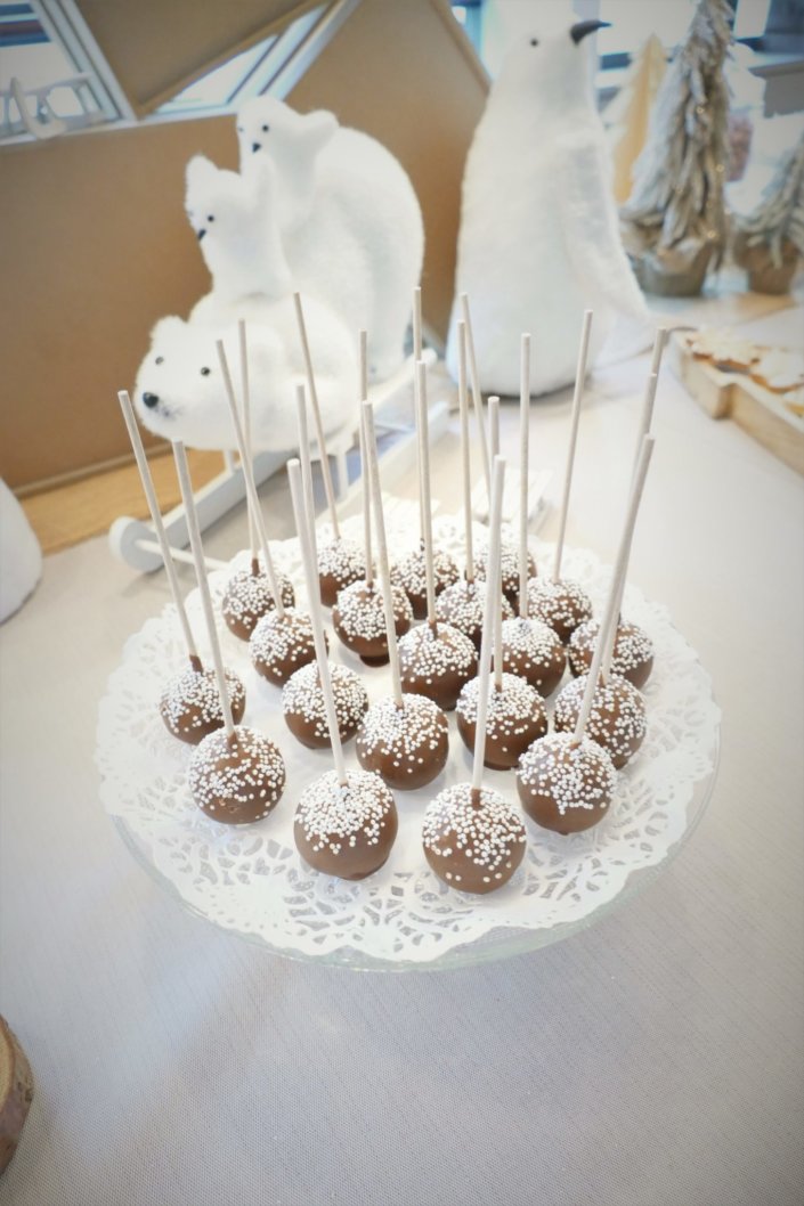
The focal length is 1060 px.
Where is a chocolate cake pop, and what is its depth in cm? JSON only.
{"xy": [472, 808], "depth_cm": 41.0}
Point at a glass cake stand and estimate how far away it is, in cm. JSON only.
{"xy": [399, 889], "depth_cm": 42.1}
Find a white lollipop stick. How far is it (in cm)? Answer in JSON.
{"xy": [489, 625], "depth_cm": 37.2}
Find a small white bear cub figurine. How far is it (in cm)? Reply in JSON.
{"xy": [271, 375], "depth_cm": 67.3}
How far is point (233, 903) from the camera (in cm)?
40.8
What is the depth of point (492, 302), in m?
0.87
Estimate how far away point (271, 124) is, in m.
0.69
